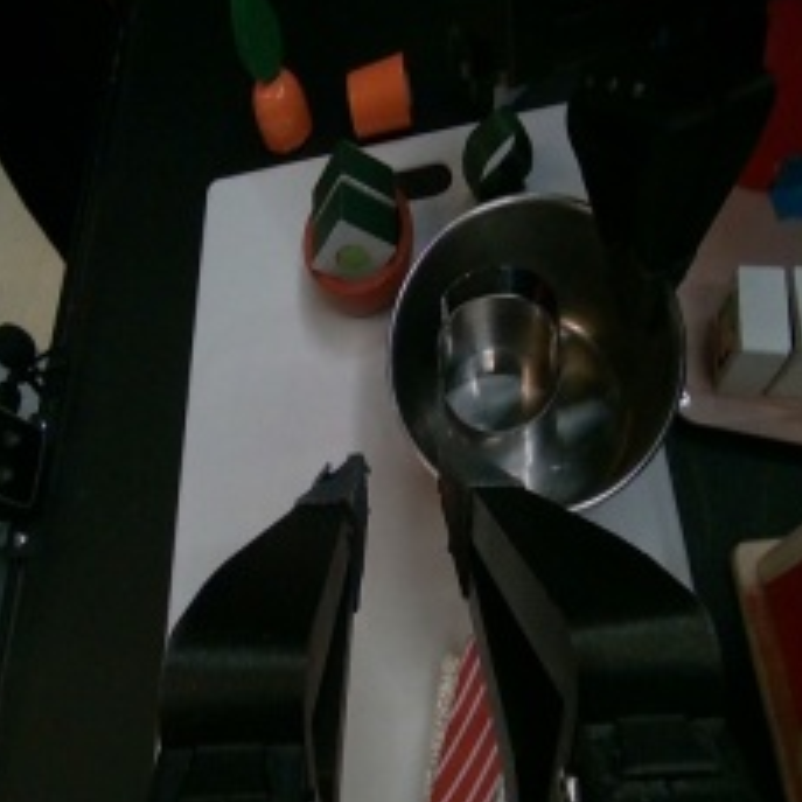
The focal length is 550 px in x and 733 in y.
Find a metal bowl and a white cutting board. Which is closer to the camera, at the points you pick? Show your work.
Metal bowl: pixel (614, 401), depth ≈ 28.3 cm
White cutting board: pixel (285, 386), depth ≈ 35.7 cm
Compare the depths: 28.3 < 35.7
Closer to the camera: metal bowl
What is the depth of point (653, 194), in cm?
18.5
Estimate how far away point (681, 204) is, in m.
0.187
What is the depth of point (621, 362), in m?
0.284
